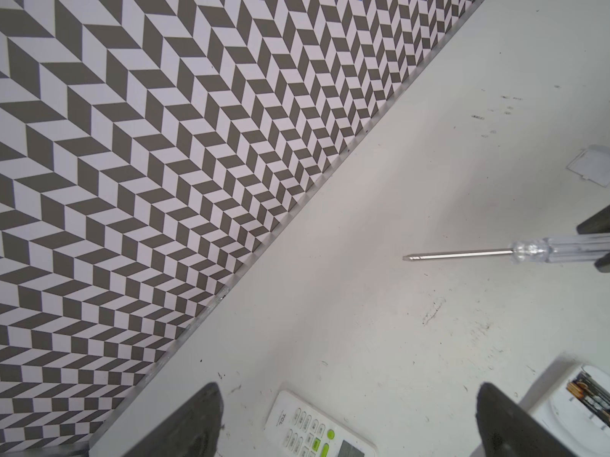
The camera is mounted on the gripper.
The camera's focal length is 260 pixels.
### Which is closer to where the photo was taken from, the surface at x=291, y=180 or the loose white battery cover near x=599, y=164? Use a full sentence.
Weighing the surface at x=291, y=180 against the loose white battery cover near x=599, y=164 for camera distance, the nearer is the loose white battery cover near x=599, y=164.

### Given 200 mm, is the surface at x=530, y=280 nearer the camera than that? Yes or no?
No.

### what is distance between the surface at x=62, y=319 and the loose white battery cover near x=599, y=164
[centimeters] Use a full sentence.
The surface at x=62, y=319 and the loose white battery cover near x=599, y=164 sit about 71.8 cm from each other.

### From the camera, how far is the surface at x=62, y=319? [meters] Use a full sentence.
Along the camera's viewing axis, the surface at x=62, y=319 is 0.381 m out.

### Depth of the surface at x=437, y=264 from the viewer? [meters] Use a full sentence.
Measured from the camera, the surface at x=437, y=264 is 0.318 m away.

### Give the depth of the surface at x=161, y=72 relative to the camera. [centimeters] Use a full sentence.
The surface at x=161, y=72 lies at roughly 32.2 cm from the camera.

